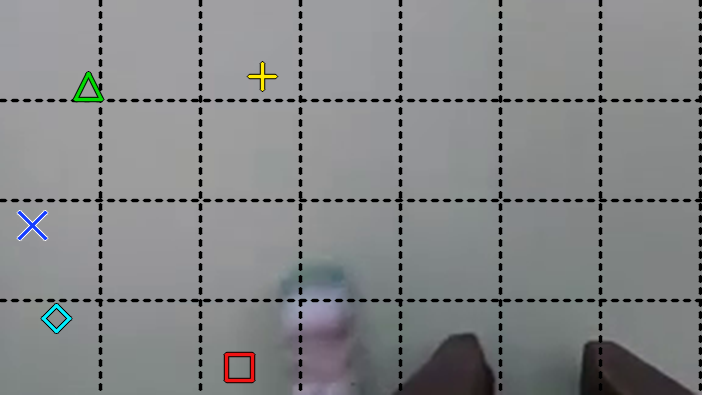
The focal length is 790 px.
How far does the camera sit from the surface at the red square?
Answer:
0.116m
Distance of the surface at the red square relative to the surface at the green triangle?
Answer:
0.047m
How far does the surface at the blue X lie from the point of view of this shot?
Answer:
0.120m
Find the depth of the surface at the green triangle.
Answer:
0.122m
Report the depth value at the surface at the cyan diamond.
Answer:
0.118m
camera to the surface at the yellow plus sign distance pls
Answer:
0.121m
